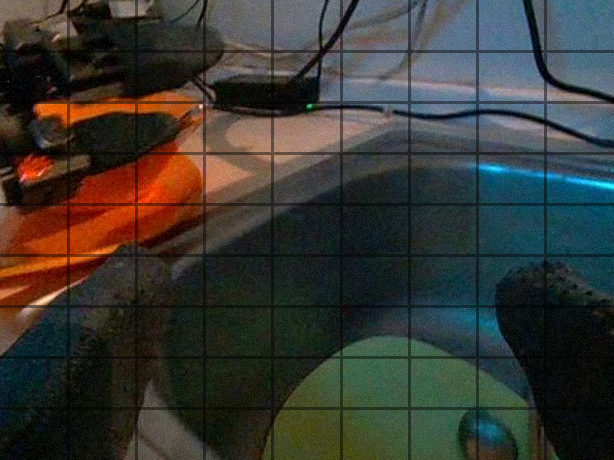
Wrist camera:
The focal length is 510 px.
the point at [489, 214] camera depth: 18in
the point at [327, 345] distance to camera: 18in
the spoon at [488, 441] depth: 15in
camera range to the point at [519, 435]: 15in
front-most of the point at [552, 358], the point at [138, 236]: The point at [552, 358]
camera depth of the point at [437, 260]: 19in
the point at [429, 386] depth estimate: 17in
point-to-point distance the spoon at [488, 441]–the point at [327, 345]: 6in
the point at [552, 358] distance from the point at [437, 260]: 16in
